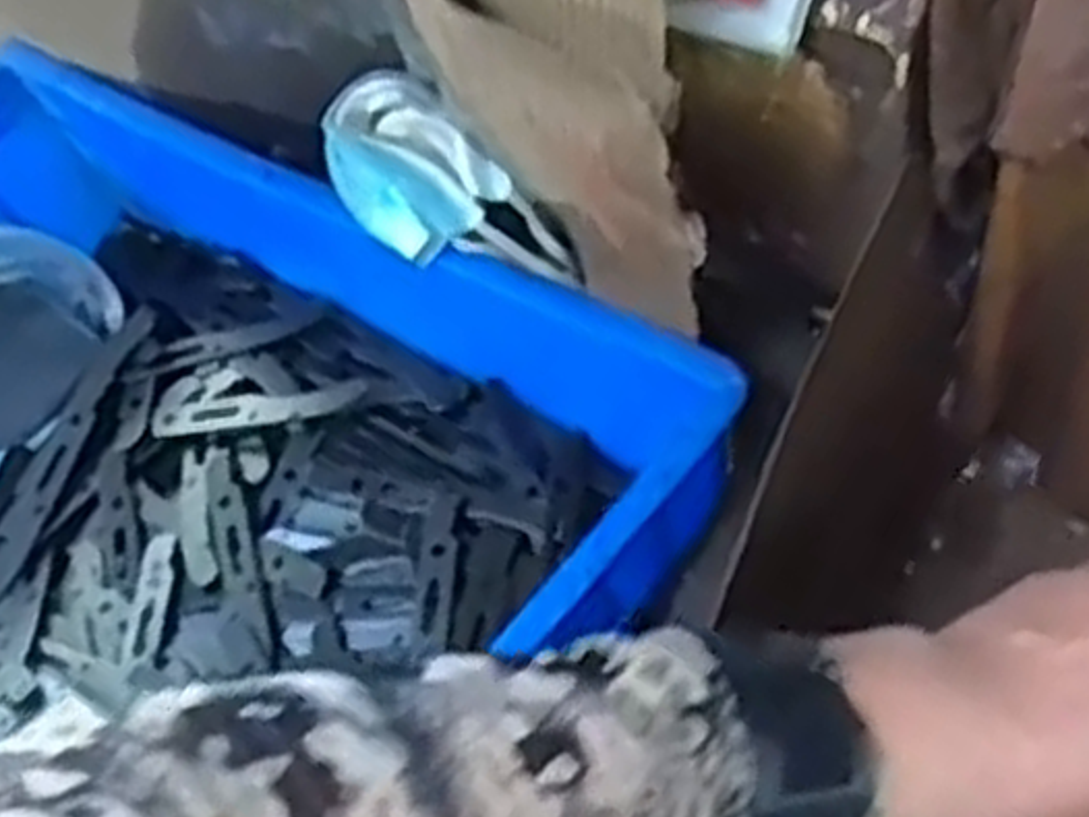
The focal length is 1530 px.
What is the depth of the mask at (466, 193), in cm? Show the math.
Edges: (381, 70), (571, 286)
Physical size ≈ 12.3 cm
Apparent size = √((571 - 381)² + (286 - 70)²) = 288 px
Depth = focal length × physical size / apparent size = 1530 × 12.3 / 288 = 65.3 cm
